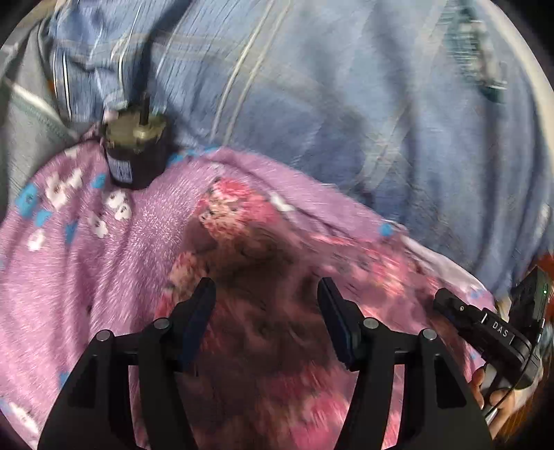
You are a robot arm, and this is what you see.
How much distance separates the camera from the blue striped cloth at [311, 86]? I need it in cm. 14.9 cm
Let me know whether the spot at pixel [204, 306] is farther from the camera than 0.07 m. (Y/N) Y
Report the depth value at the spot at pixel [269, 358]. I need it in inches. 4.0 in
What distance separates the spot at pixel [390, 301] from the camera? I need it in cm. 16.0 cm
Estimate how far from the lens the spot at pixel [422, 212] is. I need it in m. 0.210 m
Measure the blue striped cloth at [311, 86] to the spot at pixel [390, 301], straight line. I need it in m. 0.200 m
